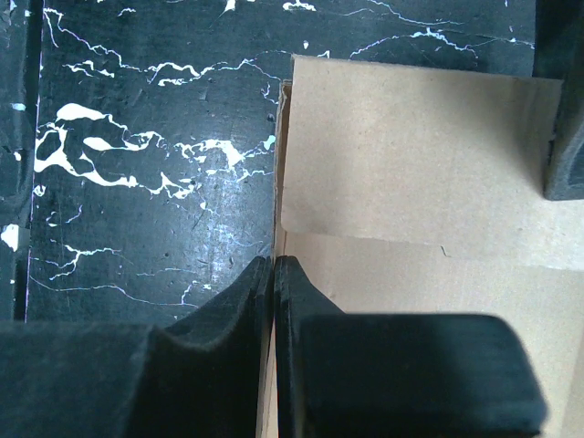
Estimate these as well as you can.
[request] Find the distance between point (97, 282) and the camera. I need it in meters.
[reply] 0.200
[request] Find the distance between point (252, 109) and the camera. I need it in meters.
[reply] 0.184
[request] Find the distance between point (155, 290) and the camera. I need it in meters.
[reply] 0.199
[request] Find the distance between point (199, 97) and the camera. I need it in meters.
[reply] 0.185
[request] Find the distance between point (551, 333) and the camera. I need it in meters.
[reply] 0.187
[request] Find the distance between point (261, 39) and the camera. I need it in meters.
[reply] 0.180
